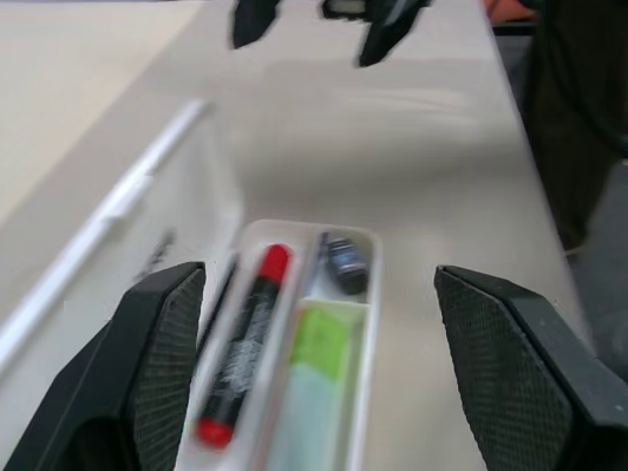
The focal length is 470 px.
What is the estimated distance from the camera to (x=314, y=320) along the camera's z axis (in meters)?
0.245

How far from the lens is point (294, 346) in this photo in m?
0.239

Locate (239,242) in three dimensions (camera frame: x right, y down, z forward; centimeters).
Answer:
(-4.9, 0.5, 30.1)

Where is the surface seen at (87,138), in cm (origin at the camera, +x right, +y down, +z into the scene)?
(-21.3, -9.1, 42.7)

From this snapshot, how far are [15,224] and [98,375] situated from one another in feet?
1.132

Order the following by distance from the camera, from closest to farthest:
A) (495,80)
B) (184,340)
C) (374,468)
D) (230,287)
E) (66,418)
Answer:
(66,418)
(184,340)
(374,468)
(230,287)
(495,80)

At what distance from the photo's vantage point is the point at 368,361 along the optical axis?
0.242 m

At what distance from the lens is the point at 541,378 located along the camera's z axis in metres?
0.063

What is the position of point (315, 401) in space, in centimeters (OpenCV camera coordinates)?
(0.1, 7.9, 21.9)

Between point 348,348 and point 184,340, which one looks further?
point 348,348

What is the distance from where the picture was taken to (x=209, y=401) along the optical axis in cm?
21.4

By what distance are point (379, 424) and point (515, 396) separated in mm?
161

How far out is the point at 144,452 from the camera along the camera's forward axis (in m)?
0.061

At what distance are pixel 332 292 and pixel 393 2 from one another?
6.00 inches

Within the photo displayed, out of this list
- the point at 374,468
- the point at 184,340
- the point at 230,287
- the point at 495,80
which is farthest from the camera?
the point at 495,80

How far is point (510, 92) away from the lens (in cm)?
44.4

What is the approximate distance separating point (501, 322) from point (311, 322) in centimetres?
17.6

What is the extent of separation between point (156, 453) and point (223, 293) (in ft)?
0.685

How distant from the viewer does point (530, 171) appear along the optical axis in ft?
1.169

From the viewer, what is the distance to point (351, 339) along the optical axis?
9.74 inches

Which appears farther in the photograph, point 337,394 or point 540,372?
point 337,394

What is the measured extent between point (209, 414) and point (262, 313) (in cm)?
6.3

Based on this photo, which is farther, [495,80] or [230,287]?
[495,80]
